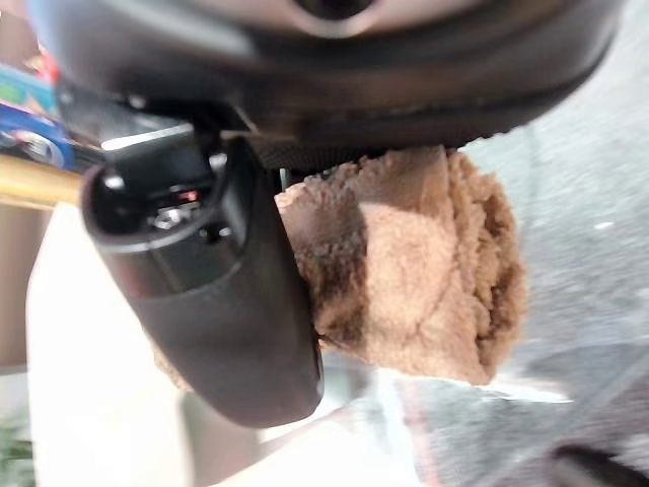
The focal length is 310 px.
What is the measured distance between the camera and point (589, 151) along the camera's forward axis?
0.415 metres

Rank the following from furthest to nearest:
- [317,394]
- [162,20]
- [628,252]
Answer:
[628,252], [317,394], [162,20]

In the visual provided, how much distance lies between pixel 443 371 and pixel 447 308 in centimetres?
1.6

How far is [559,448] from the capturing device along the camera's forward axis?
0.397 meters

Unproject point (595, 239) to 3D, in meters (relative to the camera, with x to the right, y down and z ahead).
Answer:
(0.363, -0.017, 0.406)

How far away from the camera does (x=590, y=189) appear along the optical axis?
413mm

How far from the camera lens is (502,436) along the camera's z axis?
1.436 ft

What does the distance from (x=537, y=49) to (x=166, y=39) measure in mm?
52

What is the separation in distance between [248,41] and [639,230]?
530 mm

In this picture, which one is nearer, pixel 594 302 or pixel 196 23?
pixel 196 23

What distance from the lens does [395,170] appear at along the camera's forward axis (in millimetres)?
71

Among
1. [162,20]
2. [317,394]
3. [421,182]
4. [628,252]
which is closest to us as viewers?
[162,20]

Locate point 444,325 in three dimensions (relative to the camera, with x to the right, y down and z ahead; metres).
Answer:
(0.027, 0.016, 0.069)

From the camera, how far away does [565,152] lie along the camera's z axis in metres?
0.430

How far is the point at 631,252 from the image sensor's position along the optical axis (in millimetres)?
382

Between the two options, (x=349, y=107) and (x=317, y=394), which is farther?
(x=317, y=394)

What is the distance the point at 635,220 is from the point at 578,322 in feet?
0.478

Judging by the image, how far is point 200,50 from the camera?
4.2cm

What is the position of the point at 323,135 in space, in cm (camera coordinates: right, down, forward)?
(0.0, -2.4, 6.2)

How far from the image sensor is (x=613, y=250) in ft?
1.293

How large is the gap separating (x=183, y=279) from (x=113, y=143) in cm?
2.6

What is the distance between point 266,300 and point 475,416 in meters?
0.519

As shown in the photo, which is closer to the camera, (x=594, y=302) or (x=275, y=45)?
(x=275, y=45)
